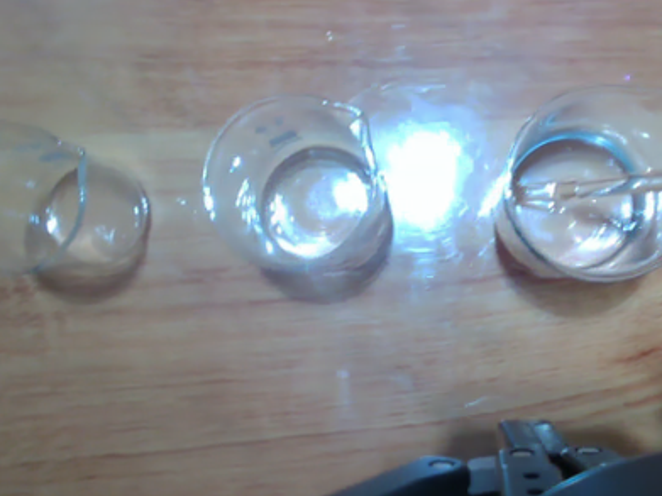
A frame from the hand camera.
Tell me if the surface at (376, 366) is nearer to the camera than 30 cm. No
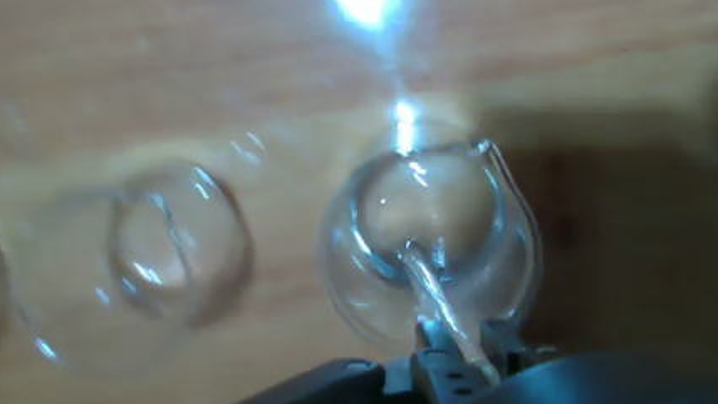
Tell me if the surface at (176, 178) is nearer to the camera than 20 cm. No
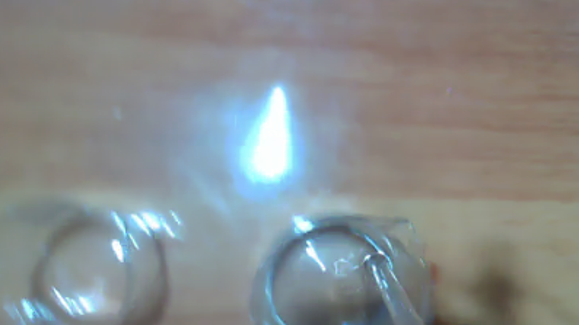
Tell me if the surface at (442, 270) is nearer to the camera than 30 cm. No
